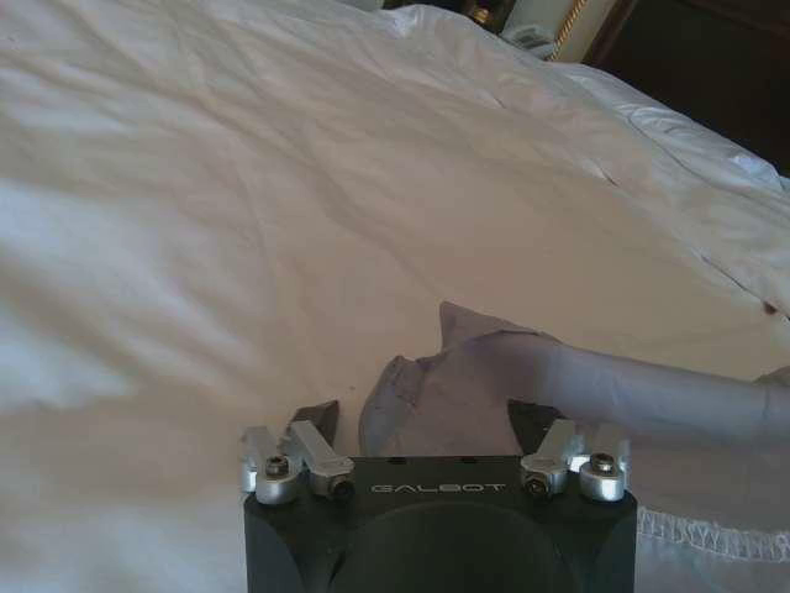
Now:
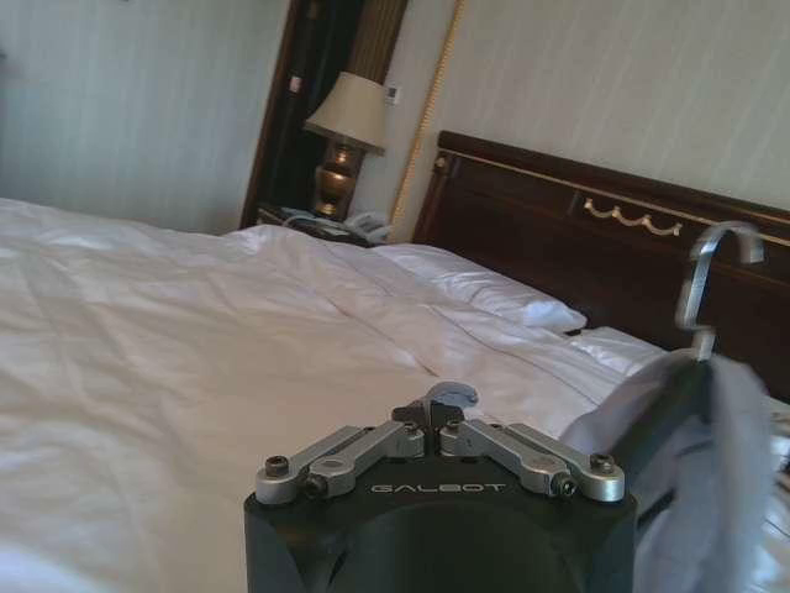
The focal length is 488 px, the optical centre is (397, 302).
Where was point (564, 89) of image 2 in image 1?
out of view
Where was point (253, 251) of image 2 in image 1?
[403, 35]
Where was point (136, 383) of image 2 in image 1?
[266, 103]
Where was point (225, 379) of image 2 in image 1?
[379, 130]
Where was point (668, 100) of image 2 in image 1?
out of view
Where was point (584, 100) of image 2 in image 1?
out of view
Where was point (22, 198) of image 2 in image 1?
out of view
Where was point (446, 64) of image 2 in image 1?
out of view
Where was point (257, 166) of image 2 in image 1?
out of view
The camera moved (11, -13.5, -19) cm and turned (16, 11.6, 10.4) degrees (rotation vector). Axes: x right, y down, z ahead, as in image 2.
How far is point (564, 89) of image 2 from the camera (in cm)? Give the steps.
Match in image 1: out of view, so can't triangulate
Depth ≈ 198.0 cm
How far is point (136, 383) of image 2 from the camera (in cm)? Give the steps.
Match in image 1: (266, 103)
Lens distortion: small
Without the rotation = (266, 103) rotated by (-16, -11.6, -10.4) degrees = (142, 275)
Disparity in y = 275 − 383 = -108 px
Pixels from centre = 275 − 302 = -27 px
Depth = (focal length × move down − pixels from centre × move ahead) / disparity = (488 × (-13.5) − (-27) × (-19)) / (-108) = (-6588 − 513) / (-108) = -7101 / (-108) = 65.8 cm
